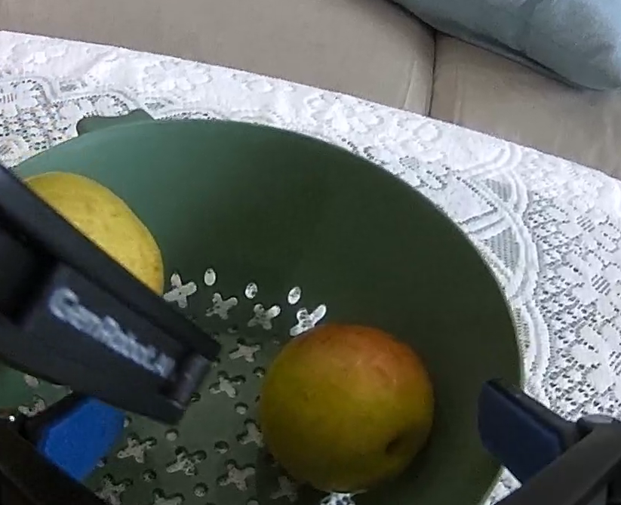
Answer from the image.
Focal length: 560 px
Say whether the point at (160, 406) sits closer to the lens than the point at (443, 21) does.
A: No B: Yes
B
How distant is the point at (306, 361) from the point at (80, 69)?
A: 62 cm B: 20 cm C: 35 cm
C
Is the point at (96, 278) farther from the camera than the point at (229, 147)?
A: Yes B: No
B
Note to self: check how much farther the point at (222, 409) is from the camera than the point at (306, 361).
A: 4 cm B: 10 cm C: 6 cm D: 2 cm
A
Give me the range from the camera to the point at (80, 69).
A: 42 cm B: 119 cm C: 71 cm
A
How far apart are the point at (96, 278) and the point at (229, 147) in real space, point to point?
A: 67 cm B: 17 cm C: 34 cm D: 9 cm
B
